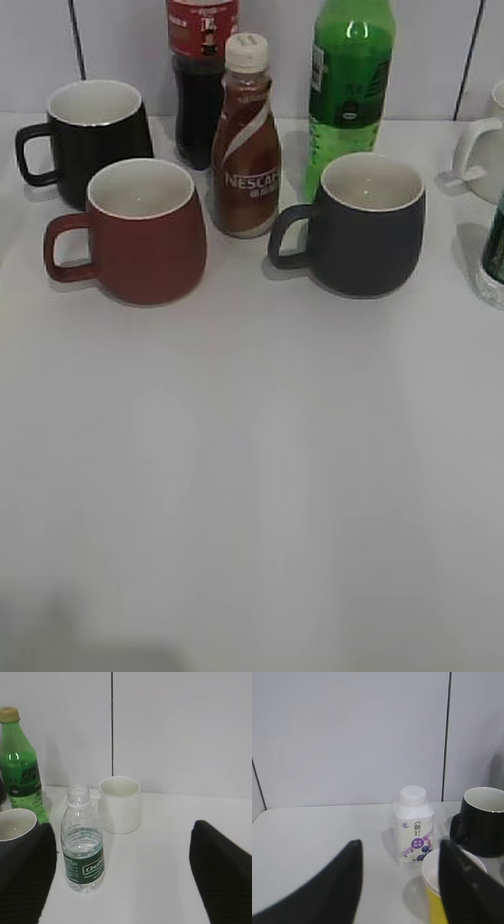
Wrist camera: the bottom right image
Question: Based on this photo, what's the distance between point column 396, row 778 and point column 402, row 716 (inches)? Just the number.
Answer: 6

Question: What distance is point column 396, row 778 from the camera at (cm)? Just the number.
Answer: 60

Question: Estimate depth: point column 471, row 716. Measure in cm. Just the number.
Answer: 53

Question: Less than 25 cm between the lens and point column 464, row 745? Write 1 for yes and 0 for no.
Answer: 0

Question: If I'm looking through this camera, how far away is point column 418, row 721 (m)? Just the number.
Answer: 0.54

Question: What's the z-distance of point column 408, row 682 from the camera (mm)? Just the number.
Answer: 506

